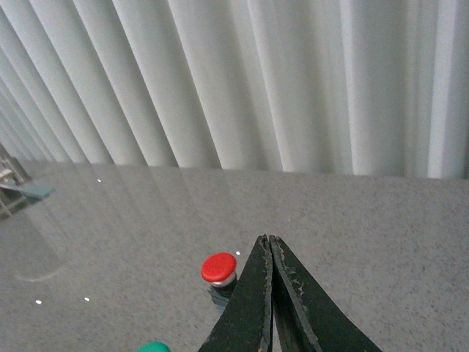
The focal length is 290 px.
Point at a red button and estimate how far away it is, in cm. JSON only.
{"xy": [217, 268], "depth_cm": 29.7}
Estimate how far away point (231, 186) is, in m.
0.602
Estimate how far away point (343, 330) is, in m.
0.060
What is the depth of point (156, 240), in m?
0.513
